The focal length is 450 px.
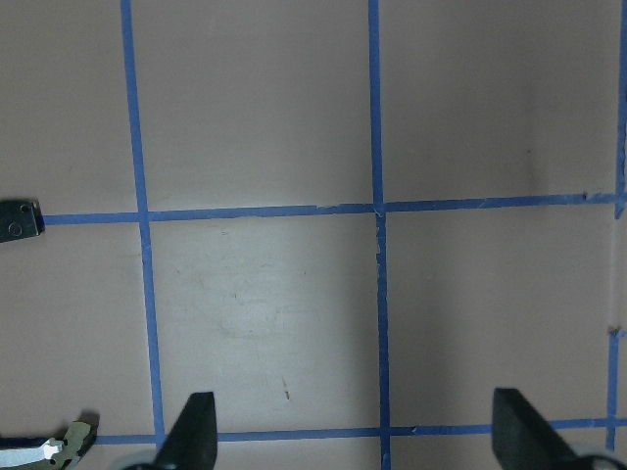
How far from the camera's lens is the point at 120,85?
0.449m

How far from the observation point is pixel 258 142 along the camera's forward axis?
45.4 cm

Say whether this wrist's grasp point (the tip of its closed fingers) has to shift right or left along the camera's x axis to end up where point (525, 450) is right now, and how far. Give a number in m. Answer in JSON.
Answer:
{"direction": "right", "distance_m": 0.044}

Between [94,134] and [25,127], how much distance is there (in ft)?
0.228

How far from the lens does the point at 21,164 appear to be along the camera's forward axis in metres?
0.458

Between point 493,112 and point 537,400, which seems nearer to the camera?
point 493,112

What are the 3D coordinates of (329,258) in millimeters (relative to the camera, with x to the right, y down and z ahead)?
(14, 22, 467)

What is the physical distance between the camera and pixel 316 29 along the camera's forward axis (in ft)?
1.448

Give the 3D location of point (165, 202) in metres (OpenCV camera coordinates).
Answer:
(-0.153, -0.035, 0.462)

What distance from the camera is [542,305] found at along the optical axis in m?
0.471

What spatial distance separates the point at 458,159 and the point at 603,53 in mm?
172

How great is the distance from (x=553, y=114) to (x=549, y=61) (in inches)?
2.01

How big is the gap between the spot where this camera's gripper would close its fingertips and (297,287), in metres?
0.312

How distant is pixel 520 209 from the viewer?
460 mm

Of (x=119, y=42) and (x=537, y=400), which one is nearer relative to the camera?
(x=119, y=42)

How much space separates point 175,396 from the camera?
0.486 metres

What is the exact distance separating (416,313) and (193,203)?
0.257m

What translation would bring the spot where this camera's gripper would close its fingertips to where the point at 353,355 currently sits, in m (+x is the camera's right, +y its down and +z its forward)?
(0.027, 0.068, 0.319)

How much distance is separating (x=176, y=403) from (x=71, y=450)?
11.3cm

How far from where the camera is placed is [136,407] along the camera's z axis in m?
0.487

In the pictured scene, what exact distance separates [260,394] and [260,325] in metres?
0.075

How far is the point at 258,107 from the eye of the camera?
0.450 metres

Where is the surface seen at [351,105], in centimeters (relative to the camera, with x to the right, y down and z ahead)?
(3.5, -13.0, 44.9)

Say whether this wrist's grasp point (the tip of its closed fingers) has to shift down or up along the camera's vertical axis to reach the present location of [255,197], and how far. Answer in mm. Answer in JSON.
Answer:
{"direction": "up", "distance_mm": 98}

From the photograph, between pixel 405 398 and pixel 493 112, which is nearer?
pixel 493 112
